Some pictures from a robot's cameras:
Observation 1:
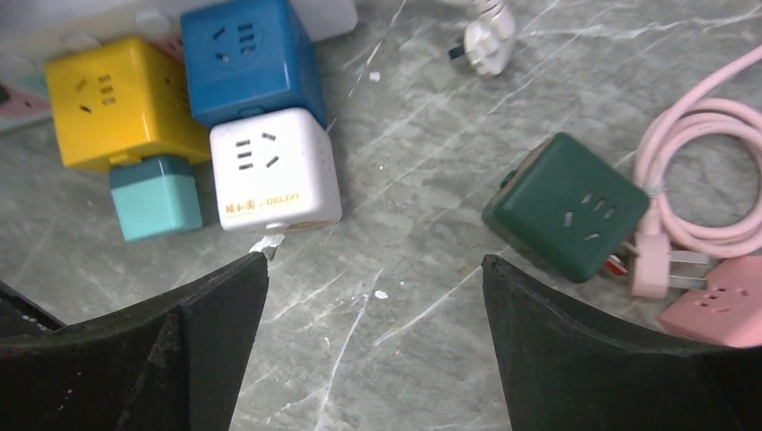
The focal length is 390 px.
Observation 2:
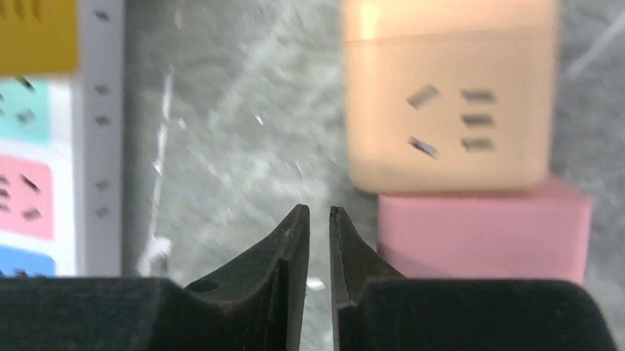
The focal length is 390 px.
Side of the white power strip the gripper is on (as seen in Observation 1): right
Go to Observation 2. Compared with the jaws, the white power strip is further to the left in the image.
